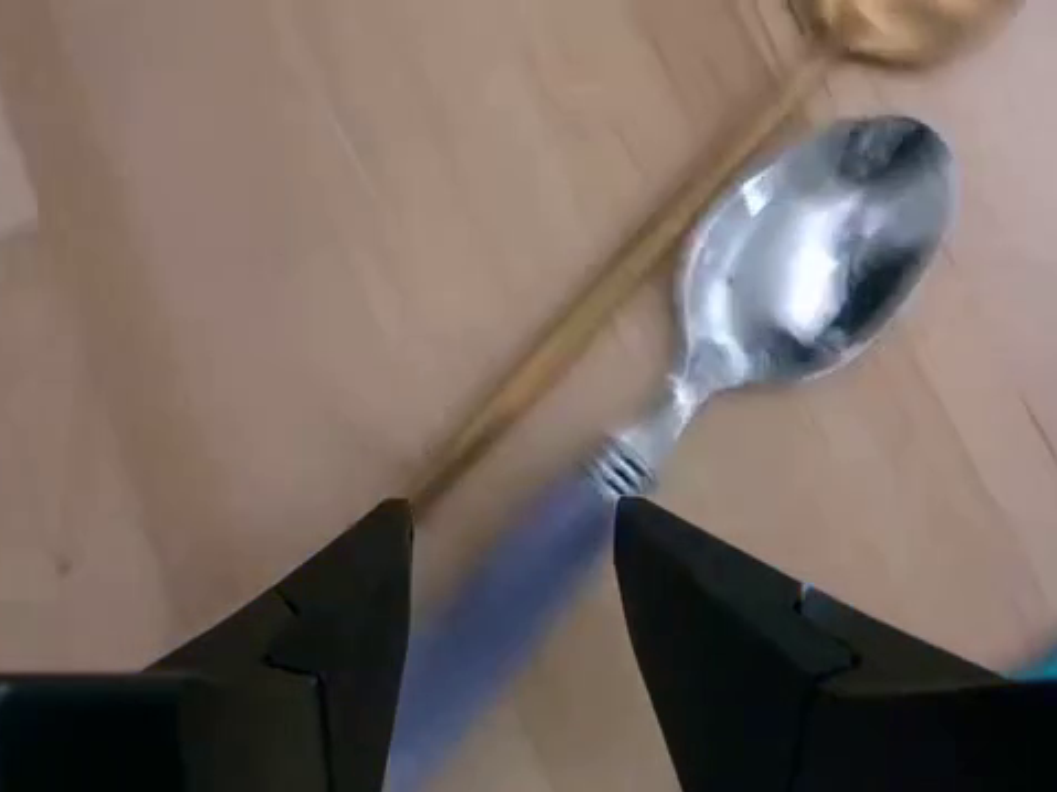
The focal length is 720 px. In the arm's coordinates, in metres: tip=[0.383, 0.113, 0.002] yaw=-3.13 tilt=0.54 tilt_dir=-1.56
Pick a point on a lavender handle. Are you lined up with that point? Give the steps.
Lavender handle: at (473, 647)
Going straight down, the gripper lands at: (520, 523)
Gap right in the picture ≈ -0.007 m
Gap up in the picture ≈ -0.020 m
Picture right, in the arm's axes = (cos(yaw), sin(yaw)) = (cos(-3.13), sin(-3.13)) = (-1.000, -0.012)
Picture up, in the arm's axes = (-sin(yaw), cos(yaw)) = (0.012, -1.000)
Move = gap right × picture right + gap up × picture up = -0.007 × (-1.000, -0.012) + (-0.020) × (0.012, -1.000) = (0.007, 0.020) m
Goal = tip + move = (0.383, 0.113) + (0.007, 0.020) = (0.390, 0.133) m
Length of the move = √(0.007² + 0.020²) = 0.021 m
Lined up (within 0.02 m)? 0.021 ≥ 0.02, so no
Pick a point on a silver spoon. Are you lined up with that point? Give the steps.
Silver spoon: at (806, 257)
Going straight down, the gripper lands at: (520, 523)
Gap right in the picture ≈ 0.050 m
Gap up in the picture ≈ 0.045 m
Picture right, in the arm's axes = (cos(yaw), sin(yaw)) = (cos(-3.13), sin(-3.13)) = (-1.000, -0.012)
Picture up, in the arm's axes = (-sin(yaw), cos(yaw)) = (0.012, -1.000)
Move = gap right × picture right + gap up × picture up = 0.050 × (-1.000, -0.012) + 0.045 × (0.012, -1.000) = (-0.049, -0.046) m
Goal = tip + move = (0.383, 0.113) + (-0.049, -0.046) = (0.334, 0.067) m
Length of the move = √((-0.049)² + (-0.046)²) = 0.067 m
Lined up (within 0.02 m)? 0.067 ≥ 0.02, so no
